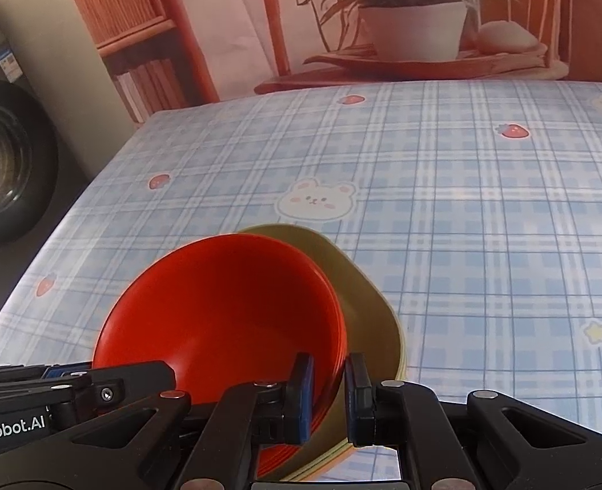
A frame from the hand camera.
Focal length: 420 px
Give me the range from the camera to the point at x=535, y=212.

about 27.2cm

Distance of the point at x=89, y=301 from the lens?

about 33.6cm

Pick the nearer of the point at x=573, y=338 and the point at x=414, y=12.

the point at x=573, y=338

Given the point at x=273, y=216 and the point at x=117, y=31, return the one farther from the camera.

the point at x=117, y=31

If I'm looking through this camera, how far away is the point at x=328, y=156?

about 38.4cm

